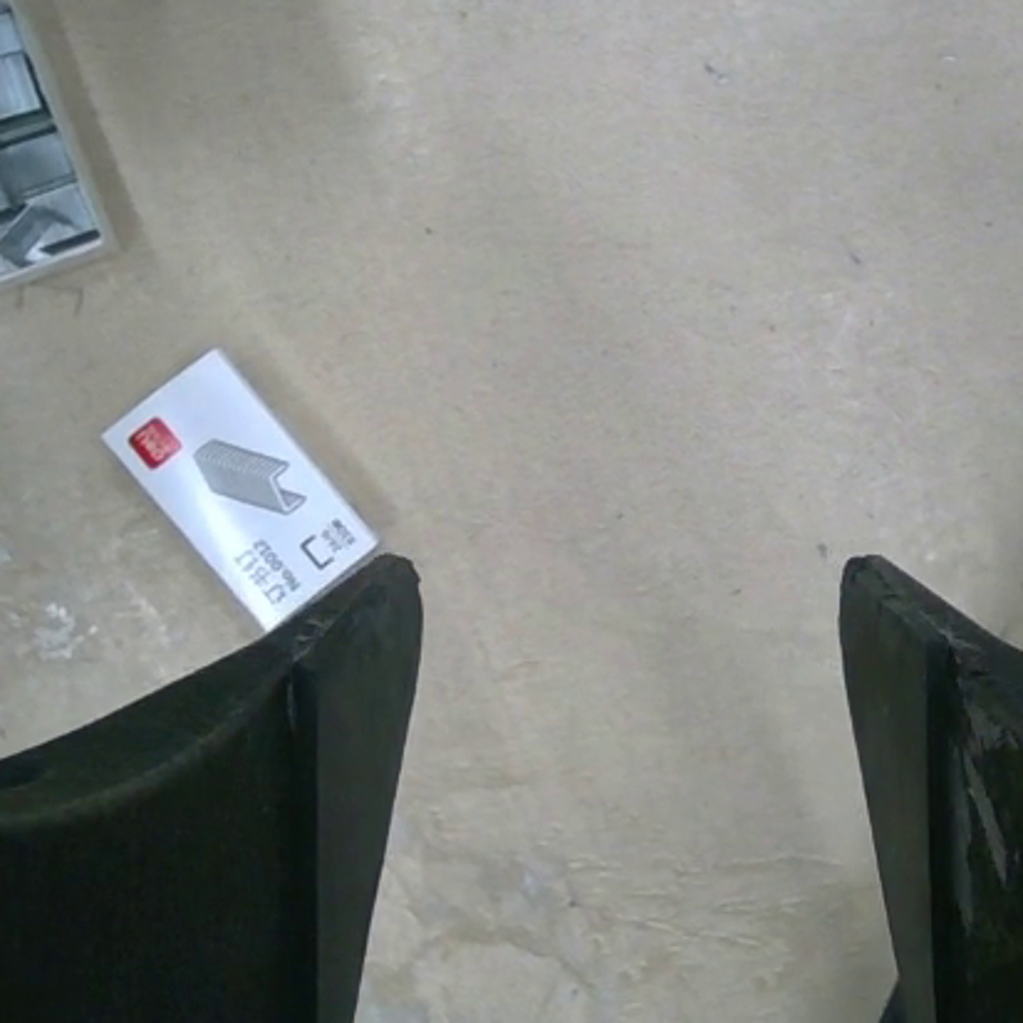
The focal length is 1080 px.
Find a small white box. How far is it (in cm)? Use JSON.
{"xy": [201, 447], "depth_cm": 22.5}
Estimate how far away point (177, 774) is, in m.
0.074
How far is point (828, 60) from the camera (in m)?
0.259
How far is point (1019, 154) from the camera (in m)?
0.268
